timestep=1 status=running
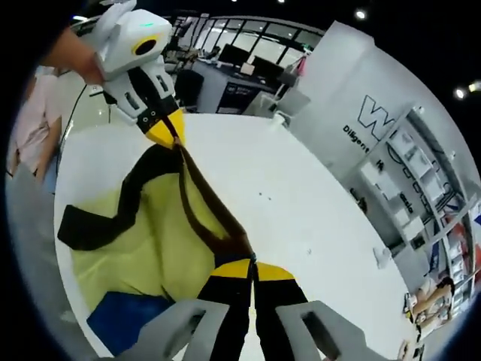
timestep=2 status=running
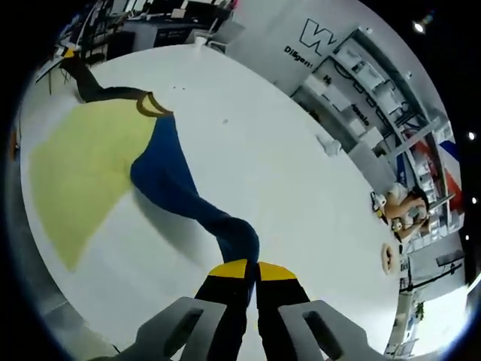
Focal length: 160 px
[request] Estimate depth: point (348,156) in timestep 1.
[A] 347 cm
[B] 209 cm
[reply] B
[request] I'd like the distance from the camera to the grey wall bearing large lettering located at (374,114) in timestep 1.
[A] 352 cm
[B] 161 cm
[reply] B
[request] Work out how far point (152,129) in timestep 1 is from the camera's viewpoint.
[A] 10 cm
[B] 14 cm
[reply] B
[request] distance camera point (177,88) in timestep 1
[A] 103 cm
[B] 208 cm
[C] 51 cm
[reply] B
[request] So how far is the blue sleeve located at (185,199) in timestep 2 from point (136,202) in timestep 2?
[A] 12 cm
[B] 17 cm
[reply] A
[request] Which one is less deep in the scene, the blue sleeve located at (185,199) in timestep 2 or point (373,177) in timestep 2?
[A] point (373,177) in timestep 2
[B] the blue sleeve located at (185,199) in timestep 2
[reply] B
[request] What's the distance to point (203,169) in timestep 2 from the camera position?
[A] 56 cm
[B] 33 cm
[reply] B
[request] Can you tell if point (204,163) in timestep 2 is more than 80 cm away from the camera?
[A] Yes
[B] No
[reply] B
